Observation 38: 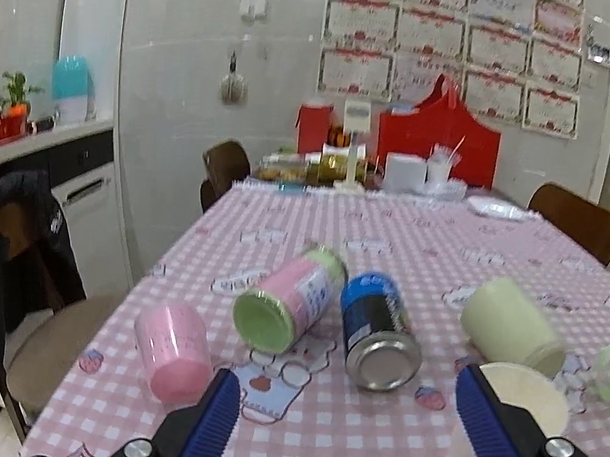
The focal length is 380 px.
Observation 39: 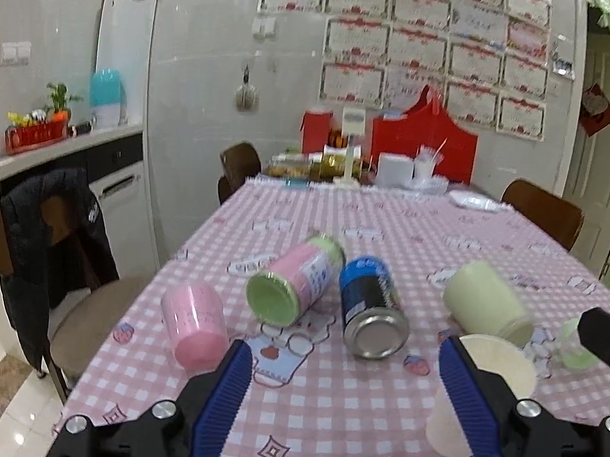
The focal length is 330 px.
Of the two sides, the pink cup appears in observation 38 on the left.
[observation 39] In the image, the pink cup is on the left.
